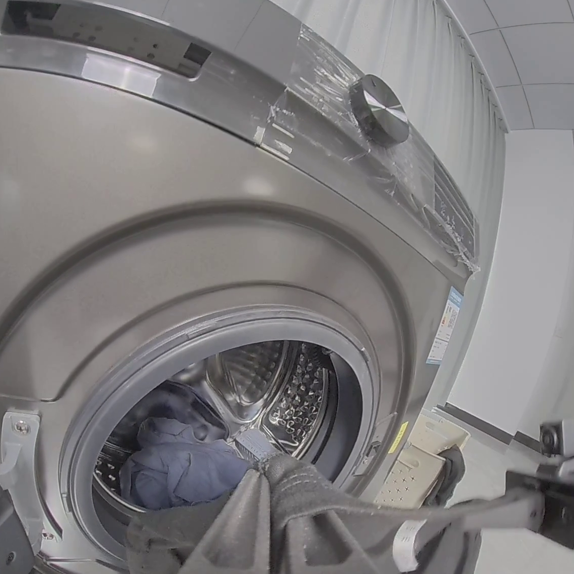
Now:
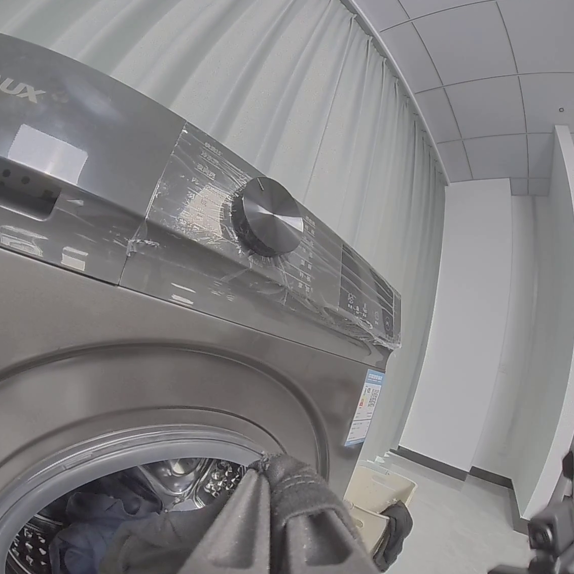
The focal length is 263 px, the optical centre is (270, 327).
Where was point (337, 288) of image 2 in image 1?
[432, 193]
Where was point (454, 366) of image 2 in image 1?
[509, 325]
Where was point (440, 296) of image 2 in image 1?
[499, 250]
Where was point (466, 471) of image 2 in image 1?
[511, 436]
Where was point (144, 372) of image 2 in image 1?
[271, 241]
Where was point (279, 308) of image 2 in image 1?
[388, 198]
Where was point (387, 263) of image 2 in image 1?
hidden
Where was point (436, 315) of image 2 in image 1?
[494, 270]
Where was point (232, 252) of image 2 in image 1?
[354, 134]
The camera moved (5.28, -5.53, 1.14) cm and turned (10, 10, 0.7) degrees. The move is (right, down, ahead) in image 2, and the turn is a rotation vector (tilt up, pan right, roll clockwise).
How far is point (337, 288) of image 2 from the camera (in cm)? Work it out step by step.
Same point in image 1: (432, 193)
Lens distortion: too large to triangulate
Depth by eye: about 25.6 cm
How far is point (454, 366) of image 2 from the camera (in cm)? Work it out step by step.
Same point in image 1: (509, 325)
Lens distortion: too large to triangulate
Depth by eye: about 200.5 cm
